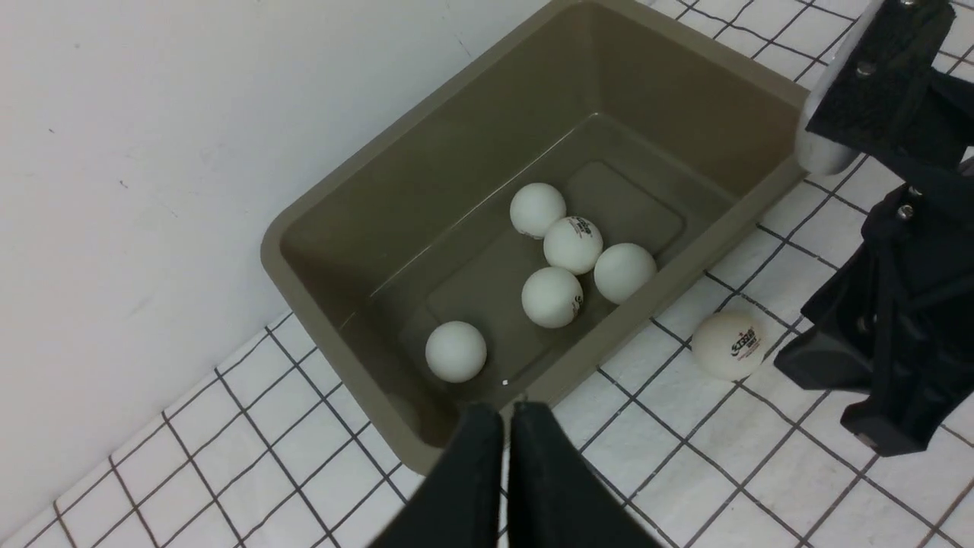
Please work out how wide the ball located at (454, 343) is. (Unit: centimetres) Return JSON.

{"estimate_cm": 3.9}

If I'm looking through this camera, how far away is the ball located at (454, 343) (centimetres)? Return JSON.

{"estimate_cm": 43.3}

